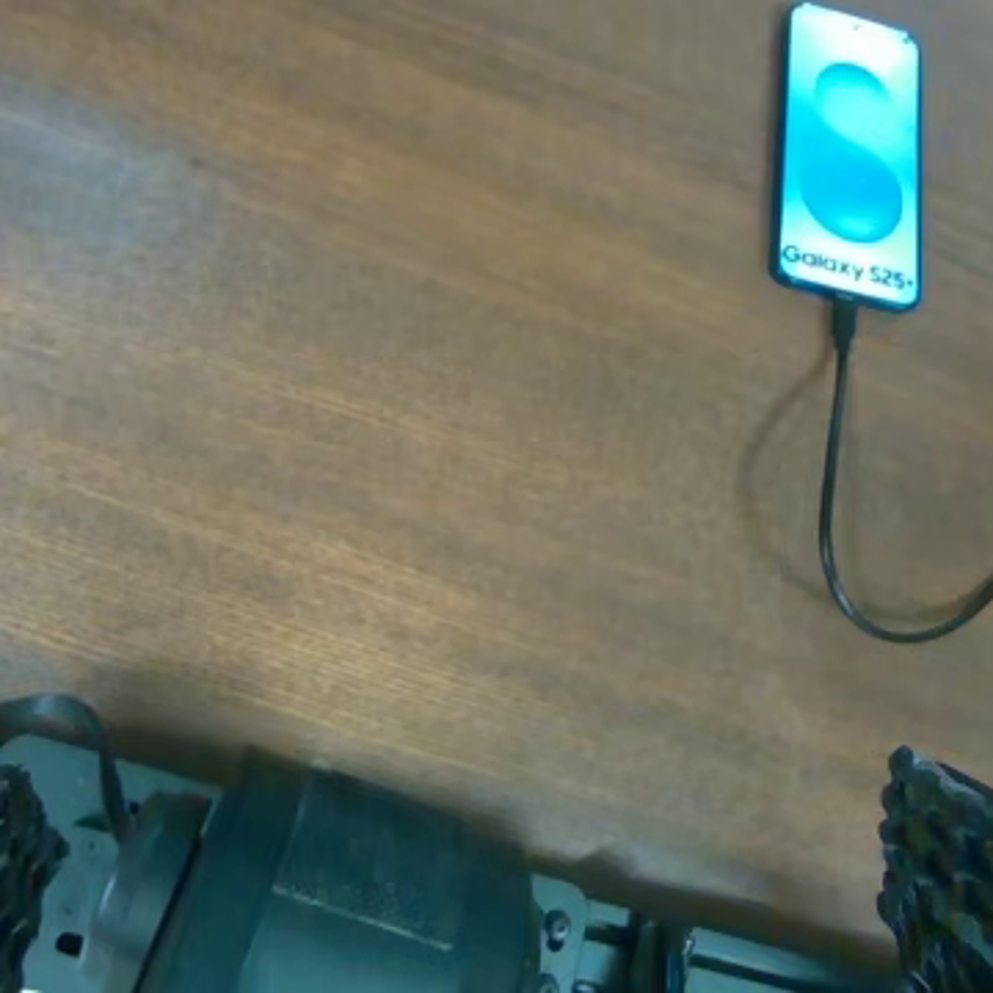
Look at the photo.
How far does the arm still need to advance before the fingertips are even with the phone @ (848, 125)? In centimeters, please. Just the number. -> 40.4
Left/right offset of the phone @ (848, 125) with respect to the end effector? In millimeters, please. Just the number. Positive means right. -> 184
